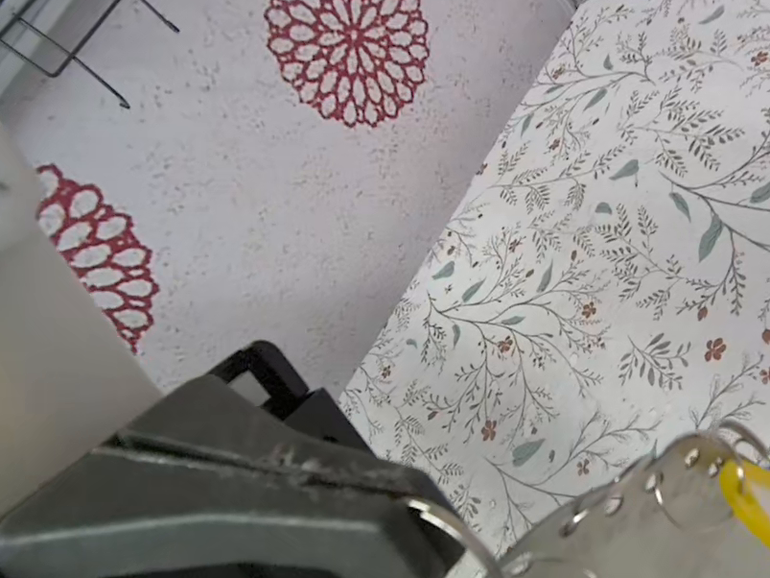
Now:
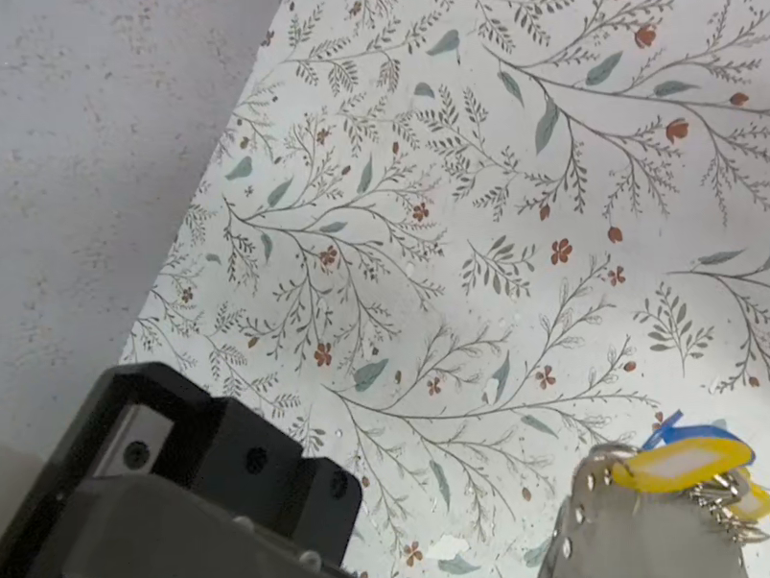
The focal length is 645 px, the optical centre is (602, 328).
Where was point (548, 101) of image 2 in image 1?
[714, 216]
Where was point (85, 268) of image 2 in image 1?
[314, 344]
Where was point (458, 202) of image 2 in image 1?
[623, 302]
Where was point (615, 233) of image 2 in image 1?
[769, 335]
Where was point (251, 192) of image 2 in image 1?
[450, 289]
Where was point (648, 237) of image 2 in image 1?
out of view
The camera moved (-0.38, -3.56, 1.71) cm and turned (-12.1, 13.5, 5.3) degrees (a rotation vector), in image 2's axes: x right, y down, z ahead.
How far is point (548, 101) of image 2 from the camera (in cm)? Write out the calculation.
Match in image 1: (714, 216)
Lens distortion: small, but non-square pixels can throw off triangulation
Estimated depth ≈ 46.0 cm
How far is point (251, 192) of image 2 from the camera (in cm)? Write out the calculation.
Match in image 1: (450, 289)
Lens distortion: small, but non-square pixels can throw off triangulation
Estimated depth ≈ 56.7 cm
